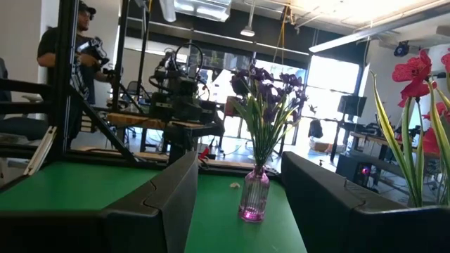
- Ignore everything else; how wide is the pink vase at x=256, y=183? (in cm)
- About 5.6 centimeters, judging by the image.
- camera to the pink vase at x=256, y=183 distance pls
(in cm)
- The pink vase at x=256, y=183 sits about 49.9 centimeters away.
